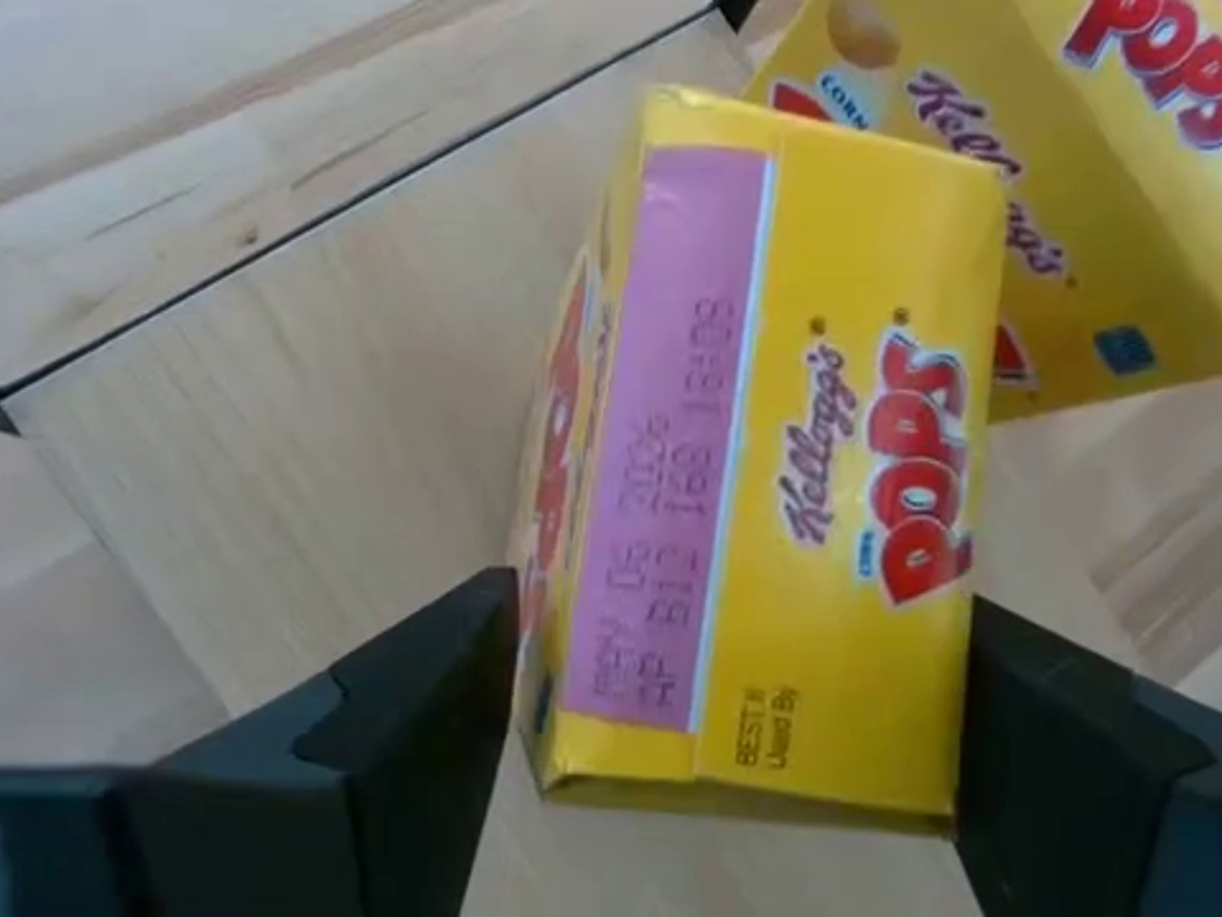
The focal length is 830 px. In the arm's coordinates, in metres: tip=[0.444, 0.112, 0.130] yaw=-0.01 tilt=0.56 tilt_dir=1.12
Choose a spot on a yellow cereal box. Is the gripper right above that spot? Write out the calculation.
Yellow cereal box: at (744, 523)
Where the gripper would land: (714, 609)
Gap right in the image: about -0.007 m (measured in the arm's xy plane; from this camera angle, the point appears right of the landing spot)
Gap up in the image: about 0.009 m
Image right, in the arm's axes = (cos(yaw), sin(yaw)) = (cos(-0.01), sin(-0.01)) = (1.000, -0.010)
Image up, in the arm's axes = (-sin(yaw), cos(yaw)) = (0.010, 1.000)
Move = gap right * image right + gap up * image up = -0.007 * (1.000, -0.010) + 0.009 * (0.010, 1.000) = (-0.007, 0.009) m
New position = tip + move = (0.444, 0.112) + (-0.007, 0.009) = (0.437, 0.121) m
Length of the move = sqrt((-0.007)^2 + 0.009^2) = 0.011 m
Lined up (within 0.02 m)? 0.011 < 0.02, so yes
